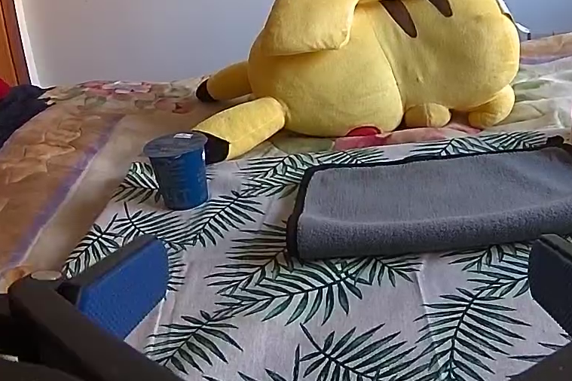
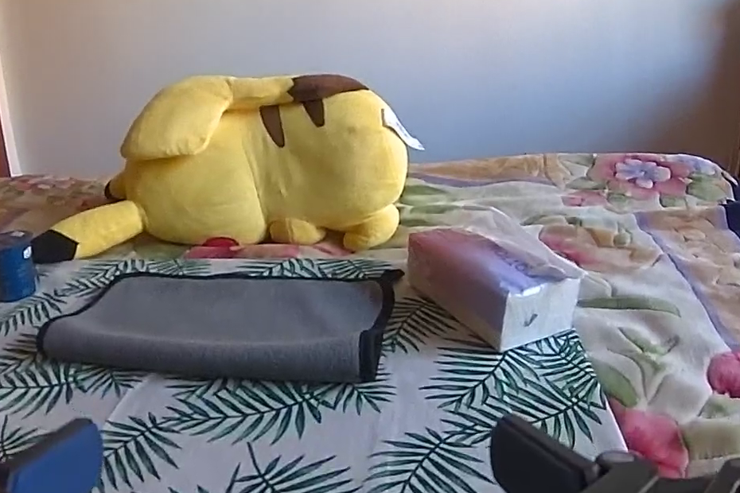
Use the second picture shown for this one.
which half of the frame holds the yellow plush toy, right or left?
Left

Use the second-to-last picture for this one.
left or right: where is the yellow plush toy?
Right

